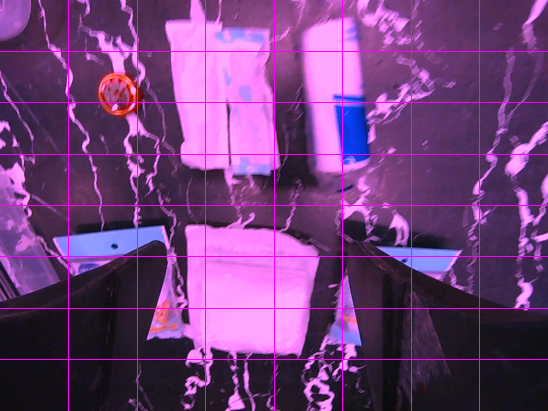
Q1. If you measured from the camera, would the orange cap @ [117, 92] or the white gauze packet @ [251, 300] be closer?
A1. The orange cap is closest.

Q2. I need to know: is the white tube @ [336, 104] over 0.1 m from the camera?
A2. Yes

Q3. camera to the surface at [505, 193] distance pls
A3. 0.23 m, roughly.

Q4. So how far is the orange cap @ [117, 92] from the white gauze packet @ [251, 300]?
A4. About 0.17 m apart.

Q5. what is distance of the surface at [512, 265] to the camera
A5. 0.25 m or so.

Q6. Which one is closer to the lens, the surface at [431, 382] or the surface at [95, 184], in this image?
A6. Closer: the surface at [431, 382]

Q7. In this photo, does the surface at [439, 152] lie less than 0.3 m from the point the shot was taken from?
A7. Yes

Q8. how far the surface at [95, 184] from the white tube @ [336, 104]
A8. I get 0.17 m.

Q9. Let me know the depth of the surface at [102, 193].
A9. Looks like 0.24 m.

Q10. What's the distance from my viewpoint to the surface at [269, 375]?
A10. Approximately 0.29 m.

